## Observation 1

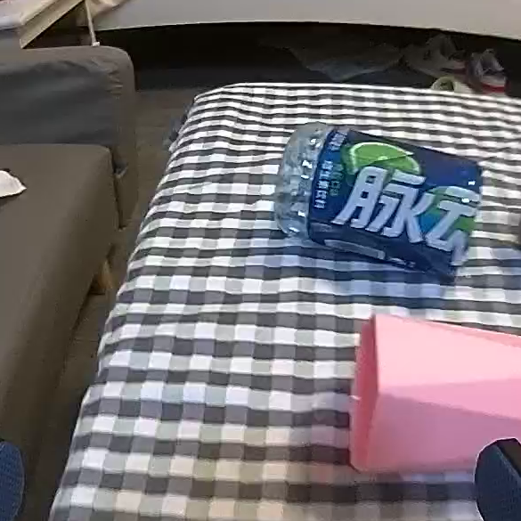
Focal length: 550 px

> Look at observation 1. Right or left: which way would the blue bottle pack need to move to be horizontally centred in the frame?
Left
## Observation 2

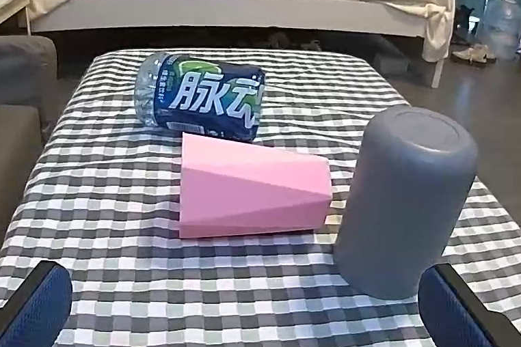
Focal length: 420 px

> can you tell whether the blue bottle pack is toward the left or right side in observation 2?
Left
